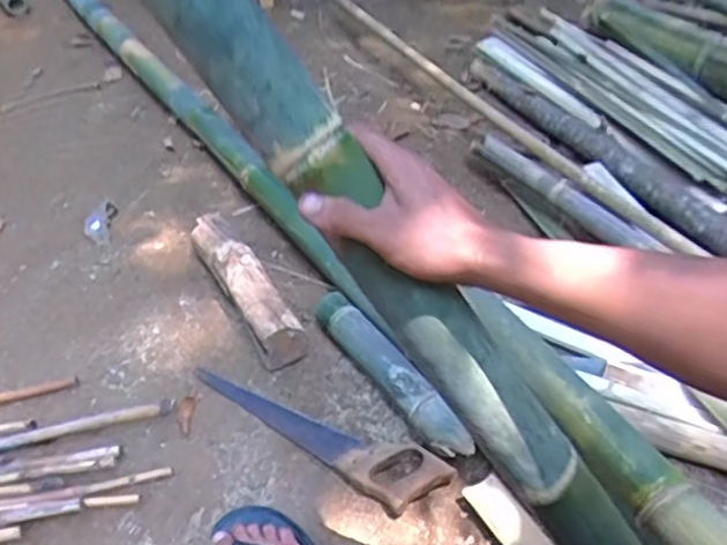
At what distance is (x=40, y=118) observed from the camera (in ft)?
6.760

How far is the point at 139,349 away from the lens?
118.2 cm

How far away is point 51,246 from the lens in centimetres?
149.6

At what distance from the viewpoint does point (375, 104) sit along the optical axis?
206.2 centimetres

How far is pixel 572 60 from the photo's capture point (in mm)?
2365

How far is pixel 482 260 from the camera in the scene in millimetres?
448

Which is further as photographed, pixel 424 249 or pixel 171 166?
pixel 171 166

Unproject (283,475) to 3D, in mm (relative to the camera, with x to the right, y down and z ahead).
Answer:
(-111, 282, 970)

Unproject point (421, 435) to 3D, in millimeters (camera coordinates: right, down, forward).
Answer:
(83, 232, 989)

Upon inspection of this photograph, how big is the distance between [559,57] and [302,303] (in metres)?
1.550

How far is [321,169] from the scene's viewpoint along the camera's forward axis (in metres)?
0.459

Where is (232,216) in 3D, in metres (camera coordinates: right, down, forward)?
(-0.284, -0.122, 1.515)

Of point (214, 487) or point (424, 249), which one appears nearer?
point (424, 249)

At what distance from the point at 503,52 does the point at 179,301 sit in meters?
1.509

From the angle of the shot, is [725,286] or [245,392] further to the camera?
[245,392]

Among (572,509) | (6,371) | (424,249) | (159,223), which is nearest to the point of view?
(424,249)

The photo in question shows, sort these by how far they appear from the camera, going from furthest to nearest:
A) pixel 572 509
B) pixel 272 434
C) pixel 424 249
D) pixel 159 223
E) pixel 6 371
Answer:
pixel 159 223 > pixel 6 371 > pixel 272 434 > pixel 572 509 > pixel 424 249

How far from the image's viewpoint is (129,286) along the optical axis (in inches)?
52.84

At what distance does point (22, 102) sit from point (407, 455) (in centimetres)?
177.9

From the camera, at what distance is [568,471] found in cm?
54.7

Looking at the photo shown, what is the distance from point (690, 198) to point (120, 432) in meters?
1.225

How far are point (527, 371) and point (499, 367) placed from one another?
0.310 metres

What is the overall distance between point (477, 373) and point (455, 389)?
2.1 cm
